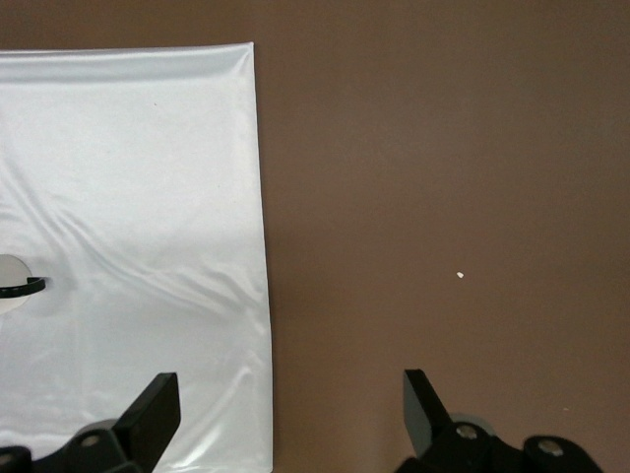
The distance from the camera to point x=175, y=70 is 54.6 centimetres.
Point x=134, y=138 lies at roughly 56.0 centimetres from the camera.
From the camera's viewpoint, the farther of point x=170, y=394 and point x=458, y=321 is point x=458, y=321.
